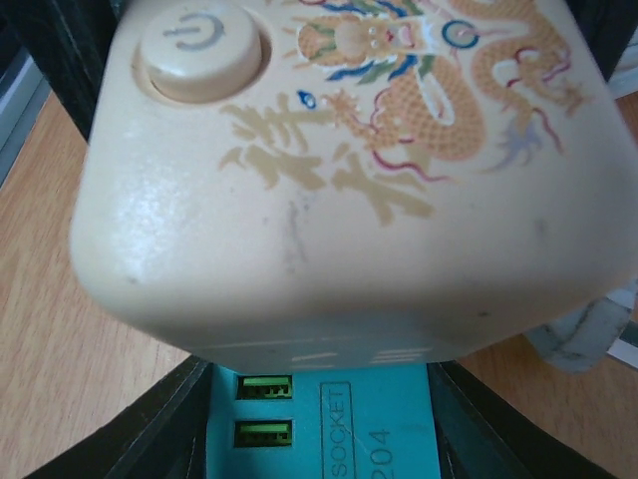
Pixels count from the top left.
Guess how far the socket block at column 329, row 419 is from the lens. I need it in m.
0.084 metres
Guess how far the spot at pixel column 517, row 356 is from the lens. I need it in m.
0.117 metres
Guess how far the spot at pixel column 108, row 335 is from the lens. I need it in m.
0.129 metres
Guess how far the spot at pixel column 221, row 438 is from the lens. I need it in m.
0.084 metres
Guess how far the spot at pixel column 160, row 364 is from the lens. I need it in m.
0.124 metres
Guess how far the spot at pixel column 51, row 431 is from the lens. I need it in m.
0.116 metres
